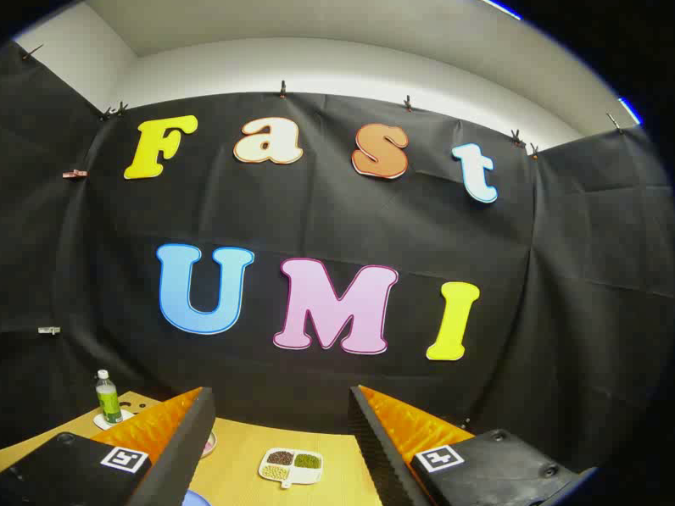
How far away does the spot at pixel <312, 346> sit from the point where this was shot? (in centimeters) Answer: Roughly 83.3 centimetres
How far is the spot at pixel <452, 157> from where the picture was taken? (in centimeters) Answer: Roughly 94.4 centimetres
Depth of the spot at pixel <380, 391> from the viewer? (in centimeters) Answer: Roughly 83.6 centimetres
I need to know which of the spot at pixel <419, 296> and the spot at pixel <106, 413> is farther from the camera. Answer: The spot at pixel <419, 296>
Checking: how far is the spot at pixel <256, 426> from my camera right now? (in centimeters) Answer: Roughly 70.7 centimetres
